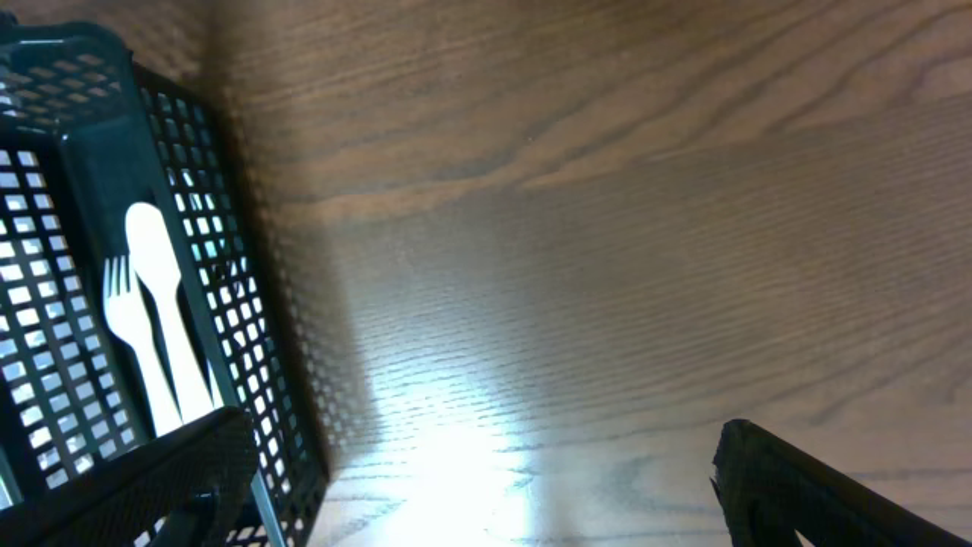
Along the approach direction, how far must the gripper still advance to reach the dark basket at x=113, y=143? 224 mm.
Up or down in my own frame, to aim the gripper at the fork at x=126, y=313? Down.
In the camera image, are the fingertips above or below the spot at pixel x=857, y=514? Above.
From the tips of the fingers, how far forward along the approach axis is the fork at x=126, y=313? 190 mm.
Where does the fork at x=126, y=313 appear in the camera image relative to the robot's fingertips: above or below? Above.
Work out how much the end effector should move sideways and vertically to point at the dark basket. 222 mm to the left, 19 mm up.
